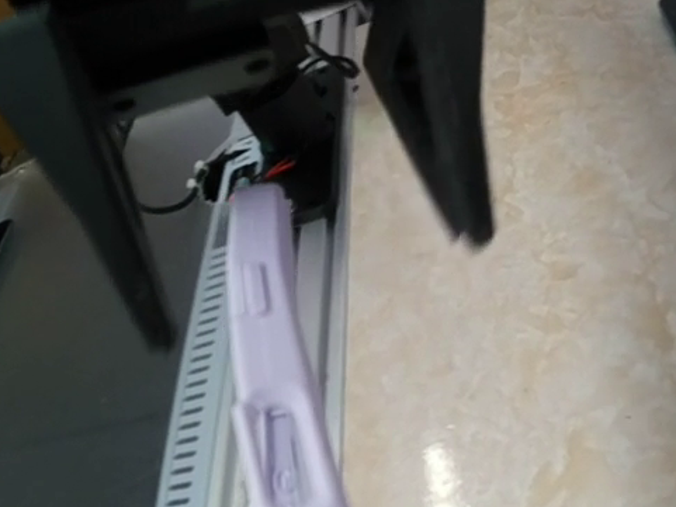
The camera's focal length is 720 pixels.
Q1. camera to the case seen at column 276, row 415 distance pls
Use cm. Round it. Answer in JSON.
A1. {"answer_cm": 10}

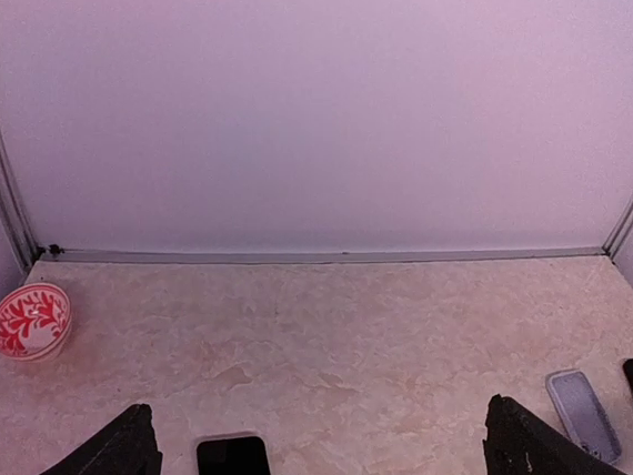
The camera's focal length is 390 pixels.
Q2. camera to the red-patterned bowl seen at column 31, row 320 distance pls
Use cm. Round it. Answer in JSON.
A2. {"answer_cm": 41}

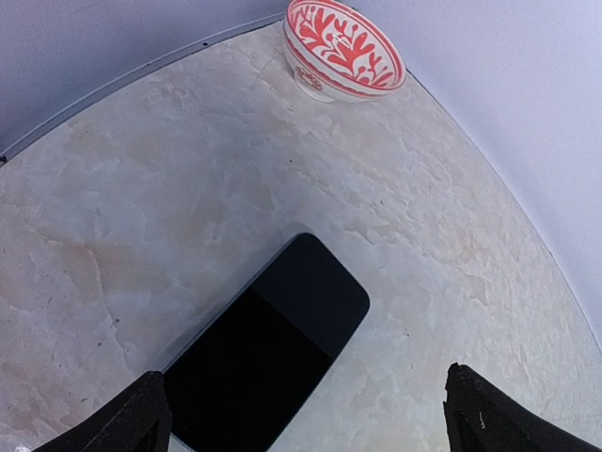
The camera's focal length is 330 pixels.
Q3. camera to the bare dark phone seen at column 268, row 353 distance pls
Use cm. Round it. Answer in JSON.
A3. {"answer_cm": 17}

